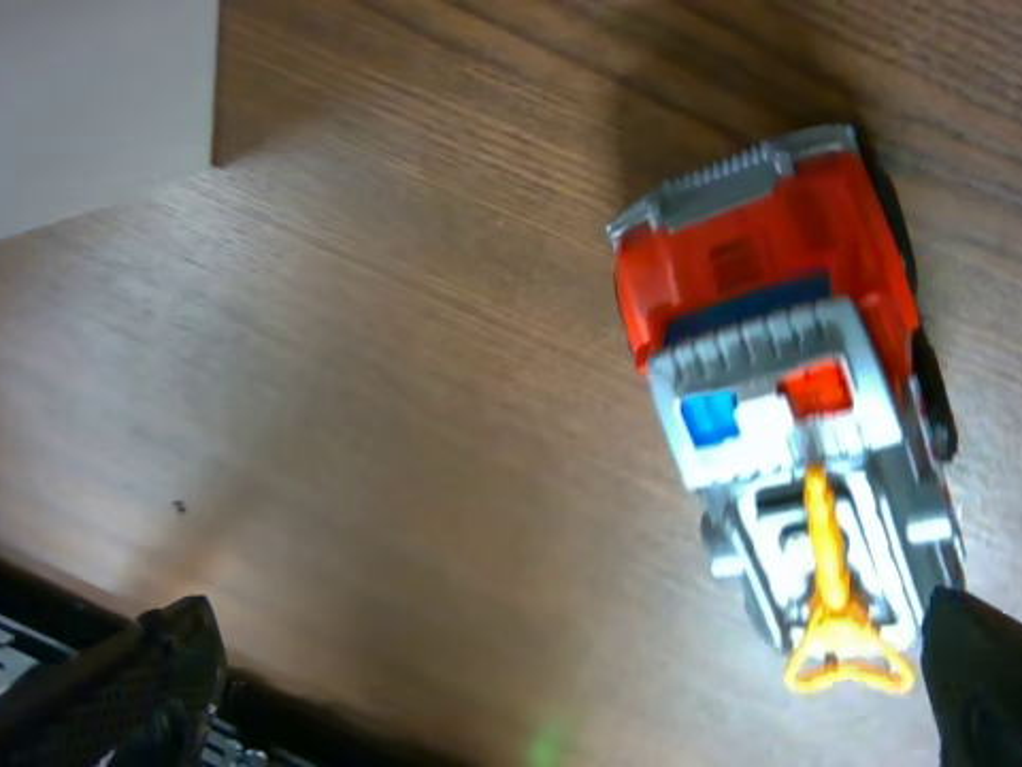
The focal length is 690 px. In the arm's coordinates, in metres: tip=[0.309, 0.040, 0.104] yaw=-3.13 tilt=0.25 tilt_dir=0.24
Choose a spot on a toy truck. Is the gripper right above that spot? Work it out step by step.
Toy truck: pixel (765, 258)
Going straight down, the gripper lands at: (655, 317)
Error right in the picture ~ 0.025 m
Error up in the picture ~ 0.034 m
Picture right, in the arm's axes = (cos(yaw), sin(yaw)) = (cos(-3.13), sin(-3.13)) = (-1.000, -0.012)
Picture up, in the arm's axes = (-sin(yaw), cos(yaw)) = (0.012, -1.000)
Move = error right * picture right + error up * picture up = 0.025 * (-1.000, -0.012) + 0.034 * (0.012, -1.000) = (-0.025, -0.034) m
Target = tip + move = (0.309, 0.040) + (-0.025, -0.034) = (0.284, 0.006) m
Length of the move = sqrt((-0.025)**2 + (-0.034)**2) = 0.042 m
Lined up (within 0.02 m)? 0.042 >= 0.02, so no
